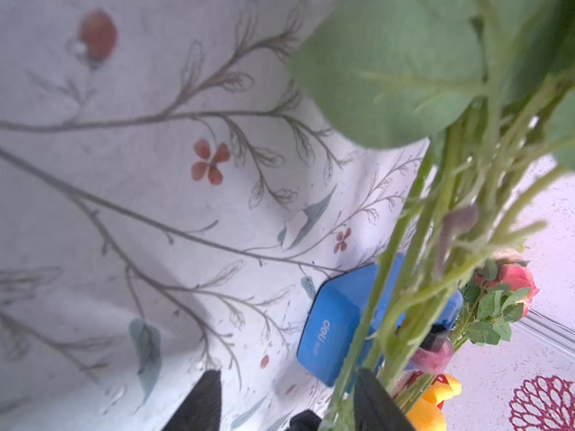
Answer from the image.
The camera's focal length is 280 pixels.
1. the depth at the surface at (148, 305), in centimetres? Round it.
Roughly 8 centimetres.
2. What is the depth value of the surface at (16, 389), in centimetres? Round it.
6 centimetres, roughly.
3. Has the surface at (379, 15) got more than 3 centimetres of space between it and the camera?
yep
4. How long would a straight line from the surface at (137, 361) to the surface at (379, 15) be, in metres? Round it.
0.10 metres
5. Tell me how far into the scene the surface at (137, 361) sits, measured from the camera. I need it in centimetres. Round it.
The camera is 8 centimetres from the surface at (137, 361).
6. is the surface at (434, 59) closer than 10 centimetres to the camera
yep
